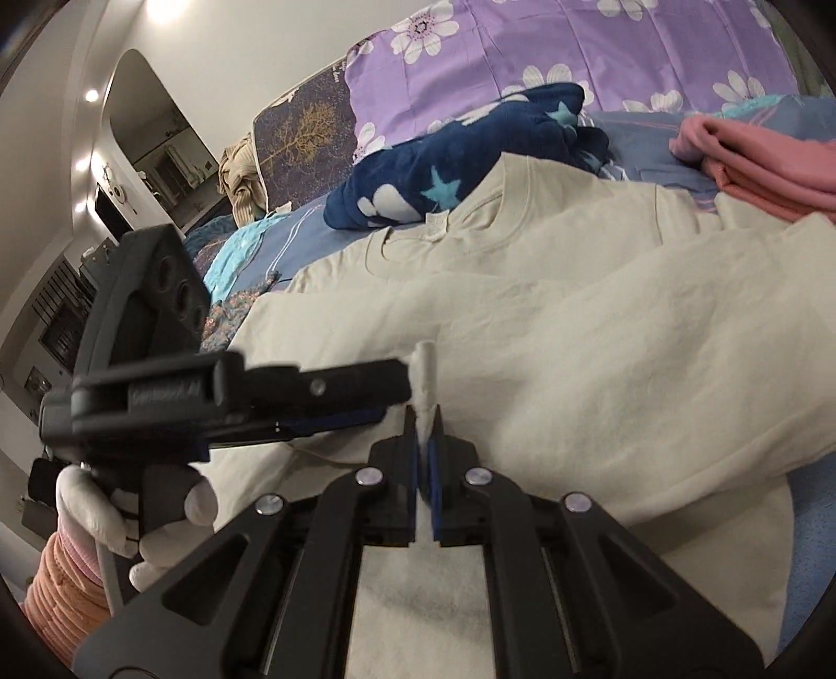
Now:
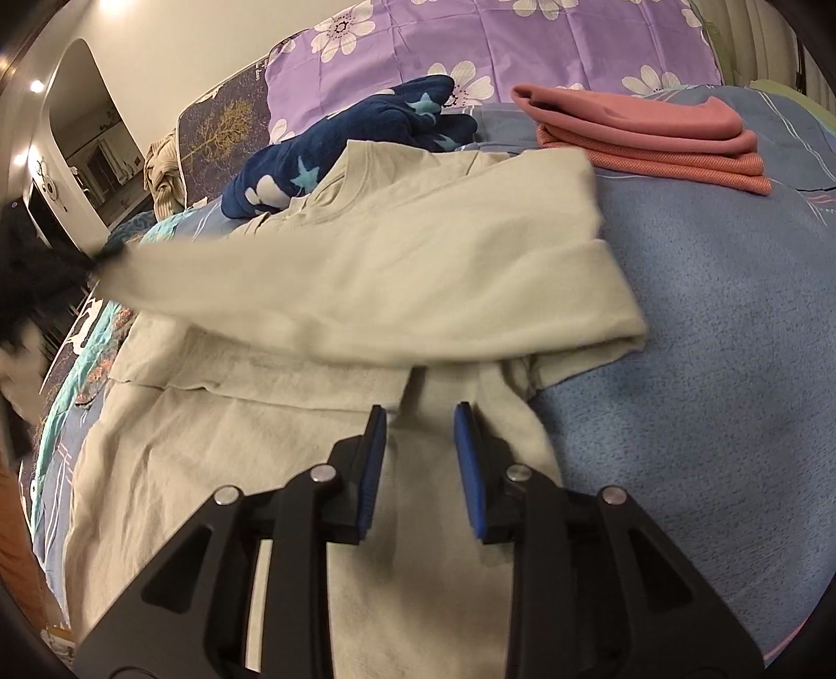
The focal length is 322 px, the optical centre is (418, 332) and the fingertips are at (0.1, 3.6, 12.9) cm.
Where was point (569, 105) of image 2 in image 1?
[748, 148]
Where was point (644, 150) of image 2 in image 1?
[806, 204]
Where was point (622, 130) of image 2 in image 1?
[792, 183]
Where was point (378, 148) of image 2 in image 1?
[541, 167]
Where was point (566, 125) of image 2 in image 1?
[746, 170]
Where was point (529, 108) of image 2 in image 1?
[715, 147]
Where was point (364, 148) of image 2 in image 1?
[525, 165]
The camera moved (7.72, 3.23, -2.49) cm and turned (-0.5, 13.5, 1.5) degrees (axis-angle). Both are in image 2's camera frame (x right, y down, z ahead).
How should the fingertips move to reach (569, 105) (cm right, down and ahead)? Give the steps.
Same point in image 1: (748, 148)
Lens distortion: too large to triangulate
Depth by eye ≈ 16.1 cm
Right of the camera ≈ 10.3 cm
Down from the camera ≈ -15.5 cm
From the fingertips = (right, down, depth) - fingertips = (10.3, -15.5, 16.1) - (0.1, 3.6, 12.9) = (10.2, -19.1, 3.2) cm
Would closing now pinch that exact spot? no
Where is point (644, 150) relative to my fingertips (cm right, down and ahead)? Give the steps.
Same point in image 1: (806, 204)
Lens distortion: too large to triangulate
Depth by eye ≈ 15.1 cm
Right of the camera ≈ 15.4 cm
Down from the camera ≈ -12.3 cm
From the fingertips = (right, down, depth) - fingertips = (15.4, -12.3, 15.1) - (0.1, 3.6, 12.9) = (15.3, -15.9, 2.2) cm
Would closing now pinch that exact spot? no
